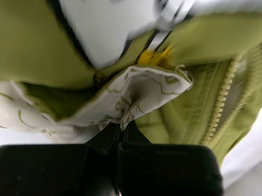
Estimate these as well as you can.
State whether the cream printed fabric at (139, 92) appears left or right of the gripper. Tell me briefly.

Right, no doubt.

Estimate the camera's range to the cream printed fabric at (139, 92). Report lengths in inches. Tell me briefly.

Roughly 4.6 inches from the viewpoint.

